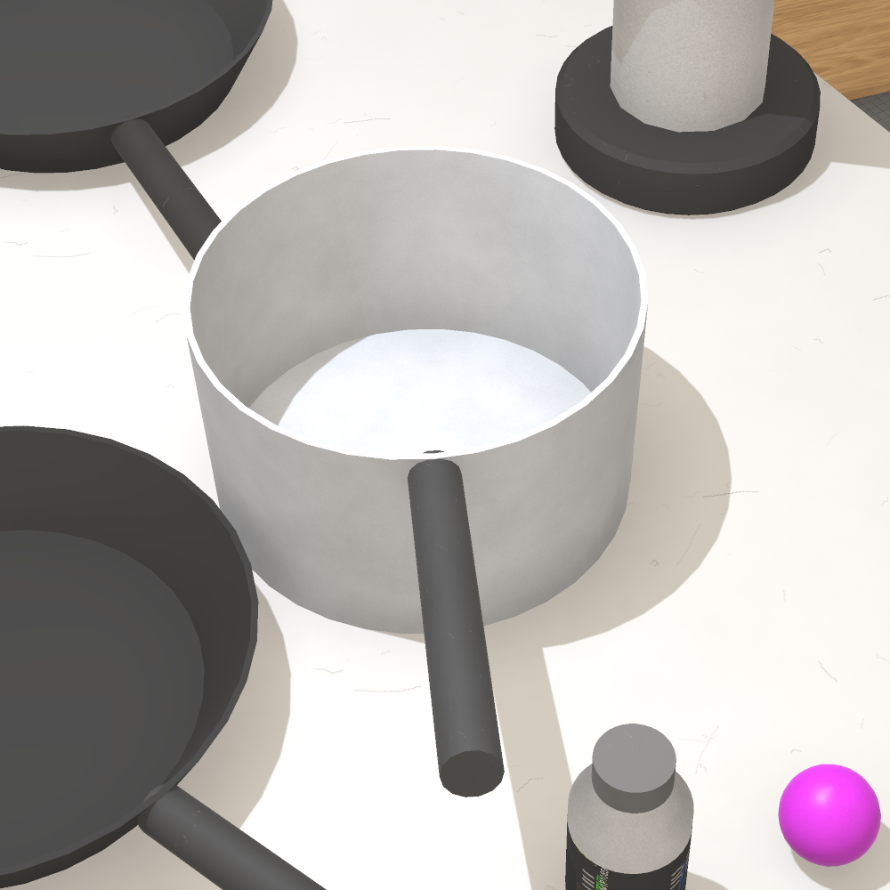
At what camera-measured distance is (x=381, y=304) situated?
1028 mm

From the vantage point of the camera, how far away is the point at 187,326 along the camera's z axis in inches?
34.85

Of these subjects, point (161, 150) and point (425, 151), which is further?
point (161, 150)

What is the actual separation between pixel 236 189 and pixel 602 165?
0.650 ft

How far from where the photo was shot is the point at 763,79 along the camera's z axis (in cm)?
110.0

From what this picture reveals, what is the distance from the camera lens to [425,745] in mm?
873

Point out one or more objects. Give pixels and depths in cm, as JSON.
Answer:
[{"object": "bottle", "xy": [629, 815], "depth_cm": 74.8}, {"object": "ball", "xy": [829, 815], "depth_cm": 80.2}]

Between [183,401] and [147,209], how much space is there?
15.0 cm

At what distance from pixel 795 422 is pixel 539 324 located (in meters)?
0.13

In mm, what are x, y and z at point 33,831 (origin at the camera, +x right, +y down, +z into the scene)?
(-167, 157, 843)

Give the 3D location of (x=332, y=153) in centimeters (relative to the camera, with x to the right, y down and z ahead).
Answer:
(-6.2, -16.1, 114.7)

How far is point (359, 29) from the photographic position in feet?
4.03

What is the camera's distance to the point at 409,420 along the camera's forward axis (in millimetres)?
999

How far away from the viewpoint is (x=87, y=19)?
1234 mm

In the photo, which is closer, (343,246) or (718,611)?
(718,611)

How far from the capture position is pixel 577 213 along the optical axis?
0.95 metres

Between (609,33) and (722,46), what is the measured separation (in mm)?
115

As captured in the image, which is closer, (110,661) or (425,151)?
(110,661)
